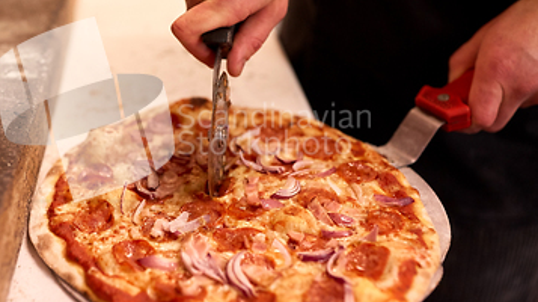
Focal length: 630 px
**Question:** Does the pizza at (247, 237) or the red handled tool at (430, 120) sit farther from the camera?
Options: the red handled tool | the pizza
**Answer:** the red handled tool

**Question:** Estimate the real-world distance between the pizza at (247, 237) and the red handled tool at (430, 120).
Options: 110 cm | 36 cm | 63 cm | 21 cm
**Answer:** 21 cm

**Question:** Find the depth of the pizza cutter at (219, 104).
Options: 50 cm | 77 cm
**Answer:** 50 cm

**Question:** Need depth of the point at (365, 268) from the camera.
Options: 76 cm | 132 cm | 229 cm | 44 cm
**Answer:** 44 cm

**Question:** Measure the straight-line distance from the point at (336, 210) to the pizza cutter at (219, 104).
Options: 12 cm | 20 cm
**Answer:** 12 cm

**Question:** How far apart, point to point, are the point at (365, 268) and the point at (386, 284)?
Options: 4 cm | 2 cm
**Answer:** 2 cm

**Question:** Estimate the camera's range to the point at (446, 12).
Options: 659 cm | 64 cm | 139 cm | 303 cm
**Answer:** 64 cm

